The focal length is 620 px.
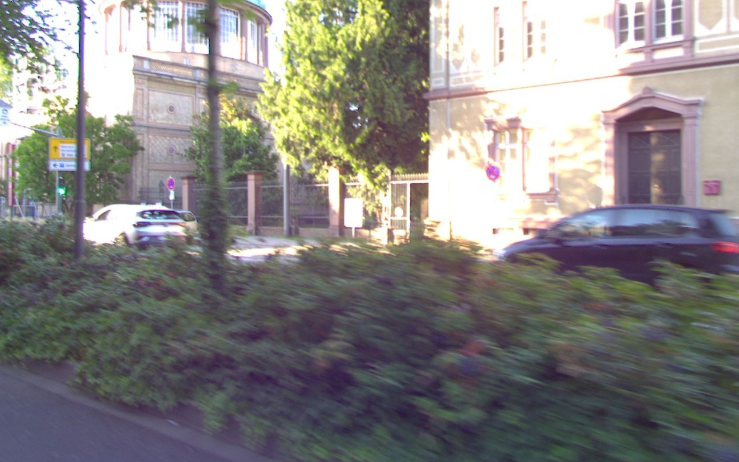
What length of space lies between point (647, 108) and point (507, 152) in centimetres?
489

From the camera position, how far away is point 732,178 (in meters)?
17.8

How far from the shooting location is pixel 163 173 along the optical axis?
1555 inches

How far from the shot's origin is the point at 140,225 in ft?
57.2

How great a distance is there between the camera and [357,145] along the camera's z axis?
23.8 meters

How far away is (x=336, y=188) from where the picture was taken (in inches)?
1075

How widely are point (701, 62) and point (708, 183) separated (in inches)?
137

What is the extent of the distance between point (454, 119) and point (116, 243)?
16.1 m

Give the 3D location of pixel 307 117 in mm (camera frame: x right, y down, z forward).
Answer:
(-2203, -3918, 21689)

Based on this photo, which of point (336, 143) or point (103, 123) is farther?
point (103, 123)

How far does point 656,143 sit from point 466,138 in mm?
6571

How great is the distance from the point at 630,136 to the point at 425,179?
31.0ft

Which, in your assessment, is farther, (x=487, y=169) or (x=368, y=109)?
(x=368, y=109)

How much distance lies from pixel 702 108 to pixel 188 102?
31.7 meters

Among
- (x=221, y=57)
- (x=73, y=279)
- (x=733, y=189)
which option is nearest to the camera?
(x=221, y=57)

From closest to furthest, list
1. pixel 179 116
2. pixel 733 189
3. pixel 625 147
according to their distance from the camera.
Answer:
pixel 733 189 < pixel 625 147 < pixel 179 116

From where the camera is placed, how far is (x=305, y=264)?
5938 mm

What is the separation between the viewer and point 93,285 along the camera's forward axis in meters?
7.19

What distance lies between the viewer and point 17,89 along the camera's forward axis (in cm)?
4613

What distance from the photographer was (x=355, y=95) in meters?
22.1

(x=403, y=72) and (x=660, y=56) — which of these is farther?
(x=403, y=72)

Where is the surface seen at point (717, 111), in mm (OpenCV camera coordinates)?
(10249, -3415, 17979)

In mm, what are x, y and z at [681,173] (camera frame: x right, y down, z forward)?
(9840, -1789, 19417)
